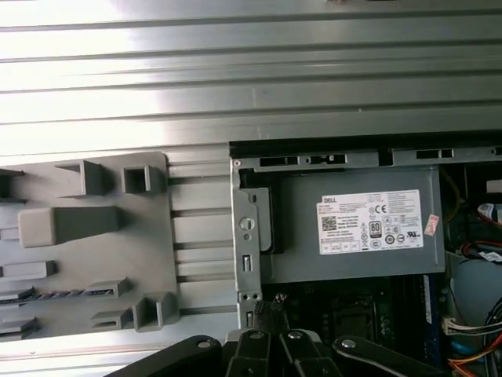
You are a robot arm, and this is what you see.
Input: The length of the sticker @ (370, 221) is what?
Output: ~78 millimetres
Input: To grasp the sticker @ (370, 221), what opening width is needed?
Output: ~42 millimetres
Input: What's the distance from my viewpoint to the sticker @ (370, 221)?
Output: ~227 millimetres
